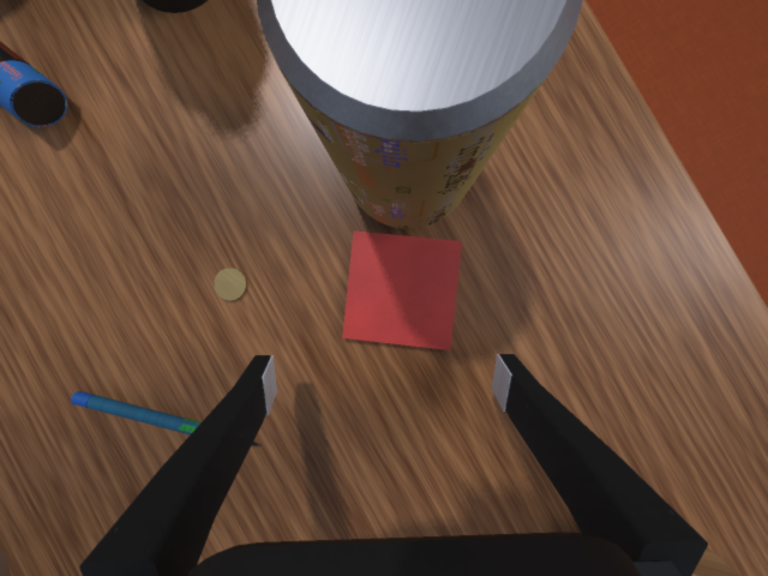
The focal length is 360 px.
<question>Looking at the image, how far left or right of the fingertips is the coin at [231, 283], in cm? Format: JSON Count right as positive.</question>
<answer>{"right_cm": -8.2}</answer>
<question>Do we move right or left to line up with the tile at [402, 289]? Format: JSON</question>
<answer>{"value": "right"}</answer>
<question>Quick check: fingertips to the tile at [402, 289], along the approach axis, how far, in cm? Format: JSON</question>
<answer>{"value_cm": 3.4}</answer>
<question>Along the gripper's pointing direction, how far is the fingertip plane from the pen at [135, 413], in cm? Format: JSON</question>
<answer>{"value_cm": 2.2}</answer>
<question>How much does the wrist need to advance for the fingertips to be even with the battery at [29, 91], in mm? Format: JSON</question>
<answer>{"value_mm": 73}</answer>
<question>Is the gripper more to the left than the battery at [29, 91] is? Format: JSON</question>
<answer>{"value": false}</answer>
